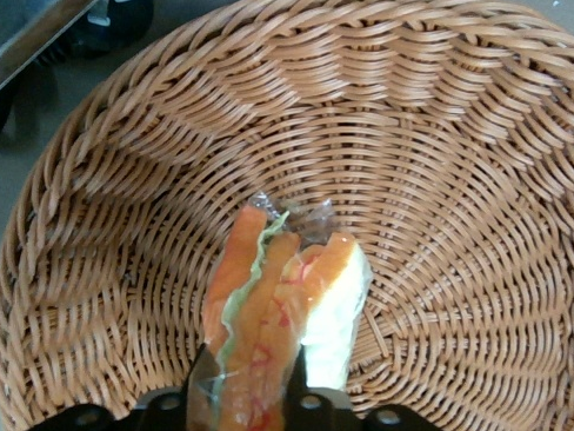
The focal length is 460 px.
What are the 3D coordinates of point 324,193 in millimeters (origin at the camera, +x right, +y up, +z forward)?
(17, 10, 206)

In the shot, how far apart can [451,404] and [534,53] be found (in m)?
0.159

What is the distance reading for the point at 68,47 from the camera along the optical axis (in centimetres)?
19.7

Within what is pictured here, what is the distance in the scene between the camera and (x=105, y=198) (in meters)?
0.190

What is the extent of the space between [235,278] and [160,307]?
7.3cm

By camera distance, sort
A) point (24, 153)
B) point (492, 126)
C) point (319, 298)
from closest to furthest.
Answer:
point (319, 298), point (492, 126), point (24, 153)

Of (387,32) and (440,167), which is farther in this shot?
(440,167)

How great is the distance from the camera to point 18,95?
0.716ft

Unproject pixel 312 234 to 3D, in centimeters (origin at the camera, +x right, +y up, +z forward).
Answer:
(1.1, -0.9, 20.4)

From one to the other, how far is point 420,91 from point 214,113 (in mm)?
87

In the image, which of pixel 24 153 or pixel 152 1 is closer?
pixel 152 1

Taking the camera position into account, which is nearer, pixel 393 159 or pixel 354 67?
pixel 354 67

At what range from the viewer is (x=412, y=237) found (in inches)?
8.05

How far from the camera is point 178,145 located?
0.197 meters

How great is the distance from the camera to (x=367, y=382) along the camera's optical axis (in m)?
0.218

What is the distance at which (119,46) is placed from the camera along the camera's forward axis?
0.647 feet

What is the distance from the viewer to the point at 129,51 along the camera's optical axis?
213 millimetres

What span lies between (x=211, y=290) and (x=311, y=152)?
7.9 cm

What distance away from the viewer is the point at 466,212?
203mm

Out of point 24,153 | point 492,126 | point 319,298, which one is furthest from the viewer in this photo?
point 24,153

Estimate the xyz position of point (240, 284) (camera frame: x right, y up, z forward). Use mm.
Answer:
(-16, -24, 161)

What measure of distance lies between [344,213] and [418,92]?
6.0 centimetres

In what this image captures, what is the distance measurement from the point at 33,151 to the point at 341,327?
0.171 m
